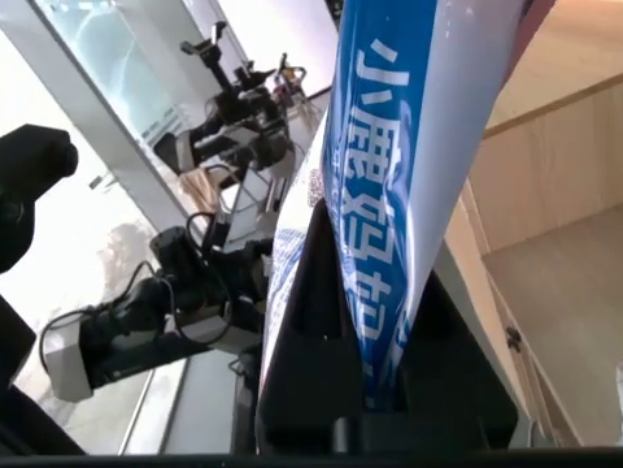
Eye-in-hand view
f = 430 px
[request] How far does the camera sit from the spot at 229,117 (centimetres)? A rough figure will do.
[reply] The depth is 170 cm.
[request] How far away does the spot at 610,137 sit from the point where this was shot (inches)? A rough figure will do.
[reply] 29 in.
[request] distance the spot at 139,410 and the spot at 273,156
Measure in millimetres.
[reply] Looks like 1628 mm.
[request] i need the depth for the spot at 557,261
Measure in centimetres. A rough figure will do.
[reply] I'd estimate 77 cm.
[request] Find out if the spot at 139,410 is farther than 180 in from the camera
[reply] no
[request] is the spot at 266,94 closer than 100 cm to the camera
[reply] no
